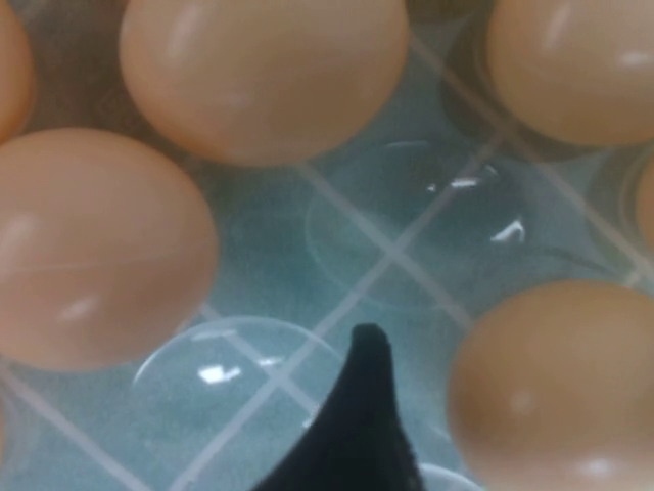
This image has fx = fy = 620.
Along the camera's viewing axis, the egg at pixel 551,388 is 11.5 centimeters out.
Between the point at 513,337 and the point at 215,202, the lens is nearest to the point at 513,337.
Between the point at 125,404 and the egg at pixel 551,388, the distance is 9.5 centimeters.
